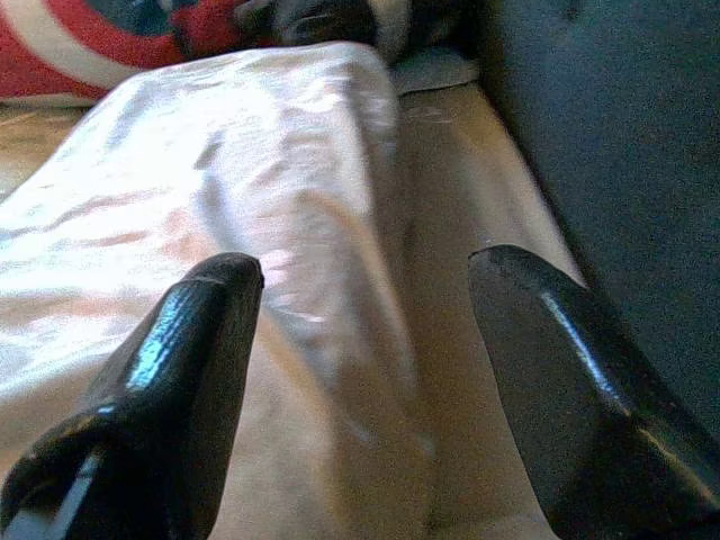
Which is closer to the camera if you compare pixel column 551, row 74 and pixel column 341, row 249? pixel column 341, row 249
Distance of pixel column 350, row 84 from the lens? 455 mm
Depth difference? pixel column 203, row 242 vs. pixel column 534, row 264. 227 mm
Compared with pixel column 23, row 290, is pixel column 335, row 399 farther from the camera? no
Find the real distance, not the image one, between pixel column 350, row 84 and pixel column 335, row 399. 342 mm
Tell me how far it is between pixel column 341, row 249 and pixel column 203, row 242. 96 mm
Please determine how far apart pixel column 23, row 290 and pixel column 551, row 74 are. 496 mm
